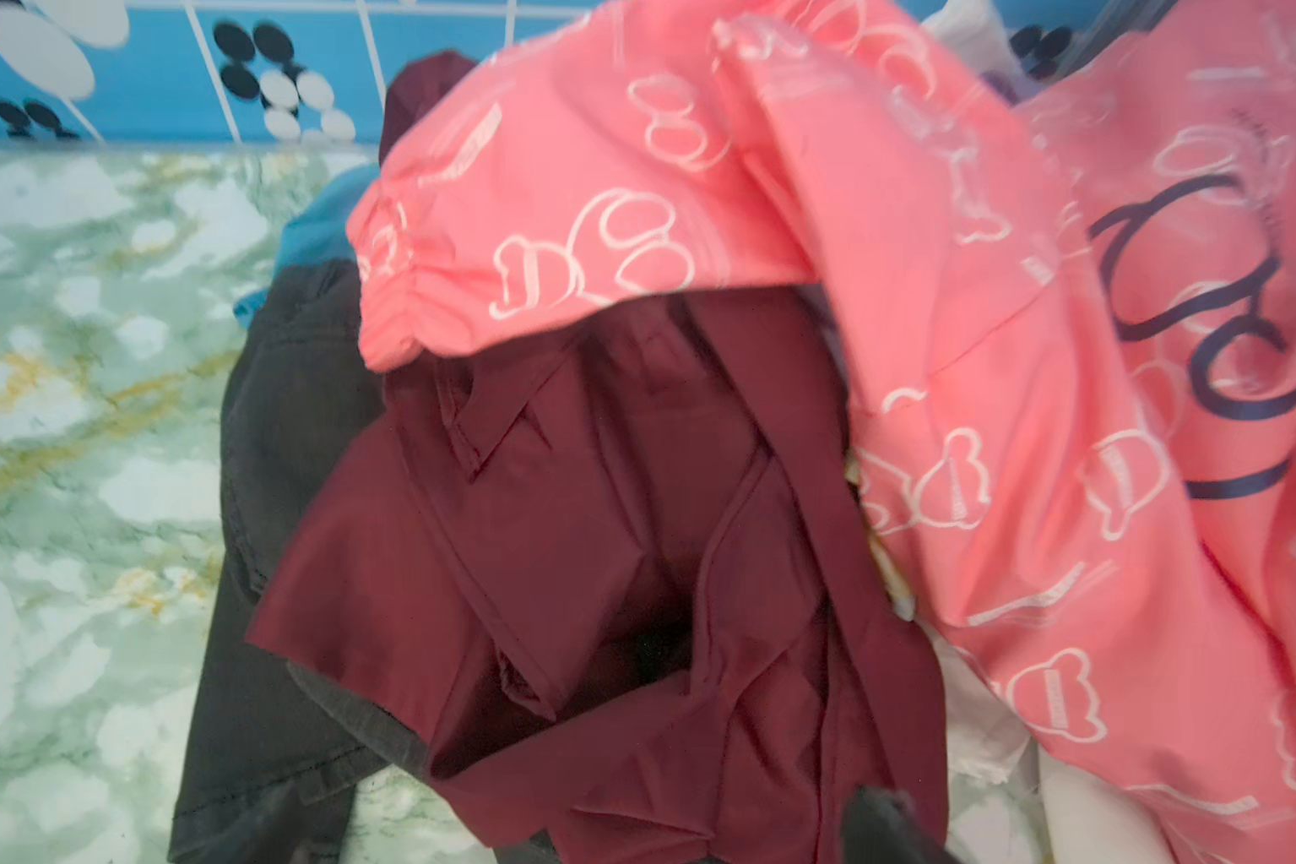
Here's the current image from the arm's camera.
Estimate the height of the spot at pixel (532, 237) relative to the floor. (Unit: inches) Its height is 6.3 in.
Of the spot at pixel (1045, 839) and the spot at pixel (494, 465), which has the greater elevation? The spot at pixel (494, 465) is higher.
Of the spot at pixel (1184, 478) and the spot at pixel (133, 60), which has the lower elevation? It's the spot at pixel (133, 60).
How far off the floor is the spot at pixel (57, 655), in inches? Its height is 0.0 in.
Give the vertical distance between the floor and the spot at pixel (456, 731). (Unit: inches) It's 4.4 in up.
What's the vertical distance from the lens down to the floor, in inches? The camera is at 12.1 in.
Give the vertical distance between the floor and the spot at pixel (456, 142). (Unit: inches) Its height is 6.3 in.
